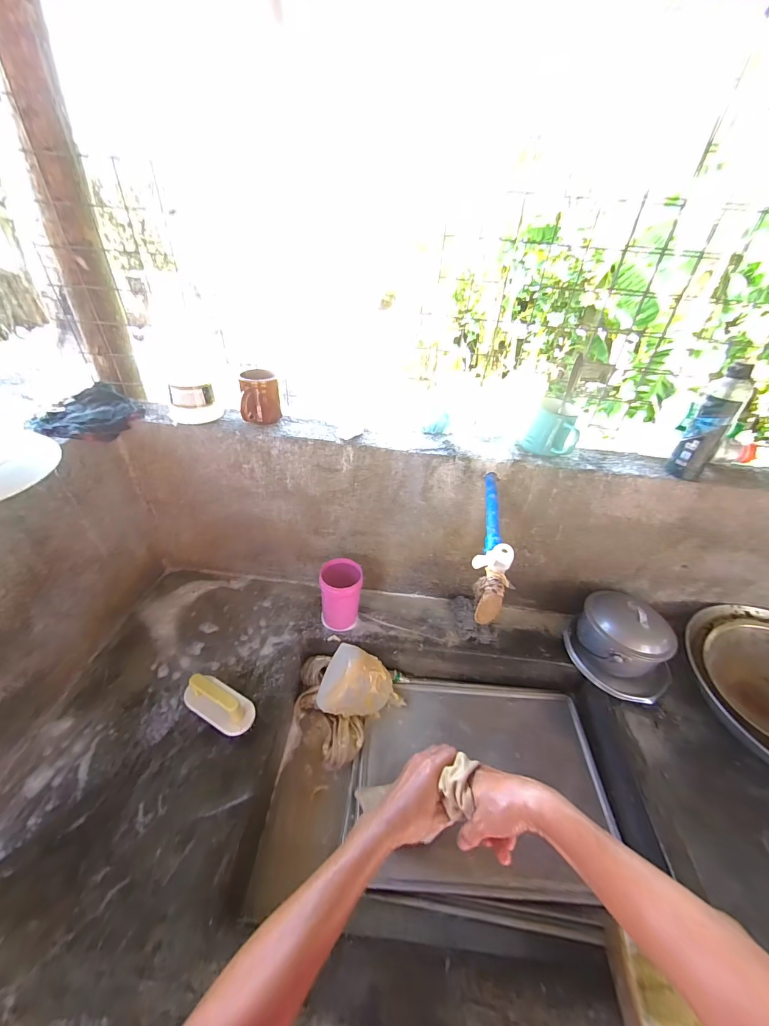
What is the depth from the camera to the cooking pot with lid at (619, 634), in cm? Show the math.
Edges: (587, 596), (657, 666)
Physical size parallel to the image plane ≈ 20.8 cm
Apparent size = √((657 − 587)² + (666 − 596)²) = 99 px
Focal length ≈ 370 px
Depth = focal length × physical size / apparent size = 370 × 20.8 / 99 = 77.7 cm
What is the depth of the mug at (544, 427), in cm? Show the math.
Edges: (519, 440), (578, 440)
Physical size parallel to the image plane ≈ 11.0 cm
Apparent size = 578 − 519 = 59 px
Depth = focal length × physical size / apparent size = 370 × 11.0 / 59 = 69.0 cm
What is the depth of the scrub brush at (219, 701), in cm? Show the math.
Edges: (187, 684), (251, 727)
Physical size parallel to the image plane ≈ 13.5 cm
Apparent size = √((251 − 187)² + (727 − 684)²) = 77 px
Depth = focal length × physical size / apparent size = 370 × 13.5 / 77 = 64.9 cm
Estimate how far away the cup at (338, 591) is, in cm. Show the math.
Edges: (340, 558), (340, 632)
Physical size parallel to the image plane ≈ 16.2 cm
Apparent size = 632 − 558 = 74 px
Depth = focal length × physical size / apparent size = 370 × 16.2 / 74 = 81.0 cm
